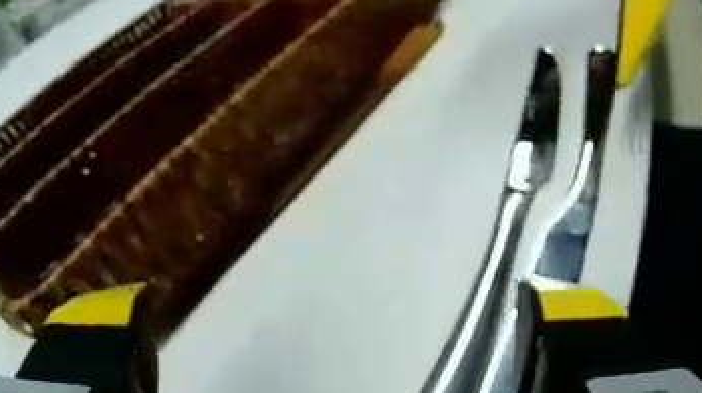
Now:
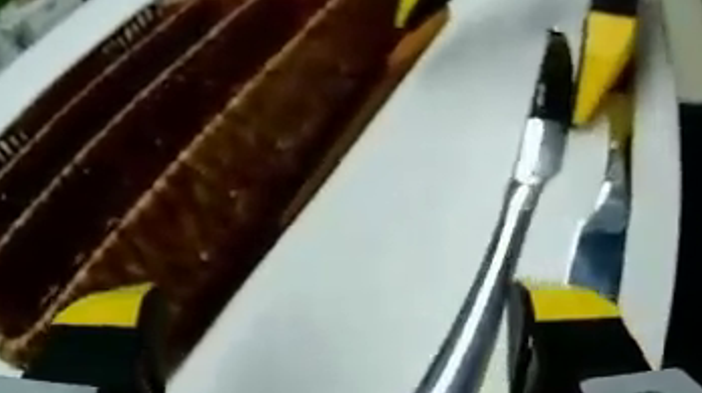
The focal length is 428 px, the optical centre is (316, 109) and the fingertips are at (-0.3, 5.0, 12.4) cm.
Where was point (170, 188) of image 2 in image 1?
[173, 170]
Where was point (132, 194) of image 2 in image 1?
[137, 174]
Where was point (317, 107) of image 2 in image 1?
[313, 108]
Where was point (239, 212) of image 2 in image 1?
[235, 200]
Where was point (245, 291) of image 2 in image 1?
[235, 272]
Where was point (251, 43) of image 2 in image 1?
[255, 45]
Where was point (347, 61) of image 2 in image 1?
[344, 67]
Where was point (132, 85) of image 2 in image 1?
[140, 78]
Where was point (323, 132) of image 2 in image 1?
[317, 131]
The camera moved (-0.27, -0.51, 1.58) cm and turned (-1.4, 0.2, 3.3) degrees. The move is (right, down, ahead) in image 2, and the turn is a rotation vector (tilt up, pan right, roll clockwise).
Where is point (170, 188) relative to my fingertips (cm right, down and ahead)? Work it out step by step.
In image 1: (173, 170)
Lens distortion: too large to triangulate
Depth: about 14.1 cm
Right of the camera: about -5.1 cm
Down from the camera: about 2.7 cm
From the fingertips = (right, down, depth) - fingertips = (-5.1, 2.7, 14.1) - (-0.3, 5.0, 12.4) = (-4.8, -2.3, 1.7) cm
If I closed now, would that point be between the fingertips? no
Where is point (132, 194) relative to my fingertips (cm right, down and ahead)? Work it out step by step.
In image 1: (137, 174)
Lens distortion: too large to triangulate
Depth: about 21.3 cm
Right of the camera: about -10.0 cm
Down from the camera: about 4.6 cm
From the fingertips = (right, down, depth) - fingertips = (-10.0, 4.6, 21.3) - (-0.3, 5.0, 12.4) = (-9.7, -0.4, 8.9) cm
If I closed now, would that point be between the fingertips? no
